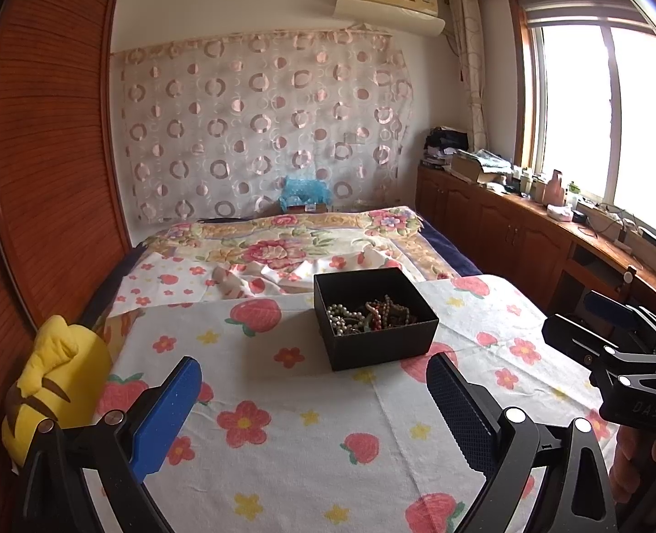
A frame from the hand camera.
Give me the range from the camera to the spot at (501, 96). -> 151.5 centimeters.
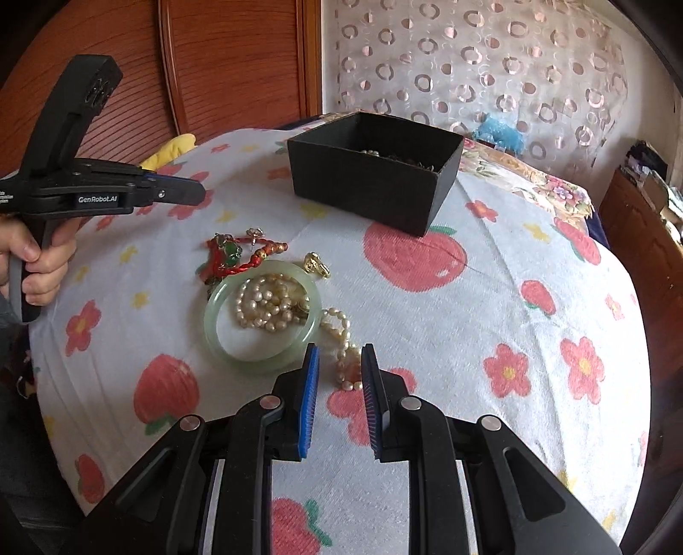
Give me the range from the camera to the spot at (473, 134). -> 148.8 centimeters.
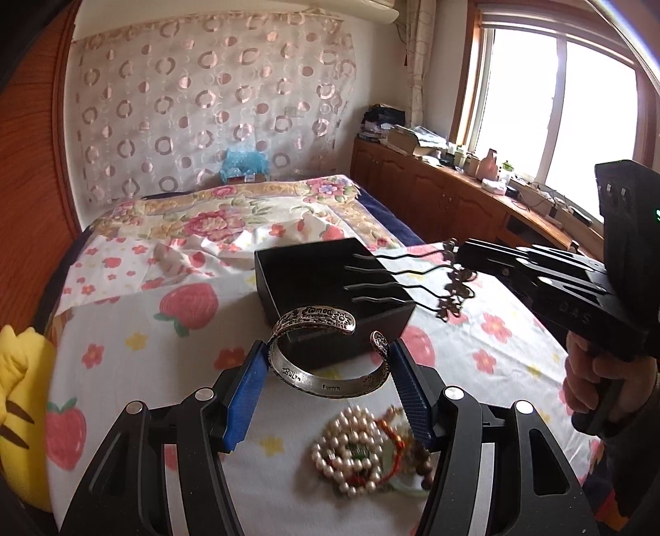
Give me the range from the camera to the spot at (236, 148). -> 168.4 centimeters.
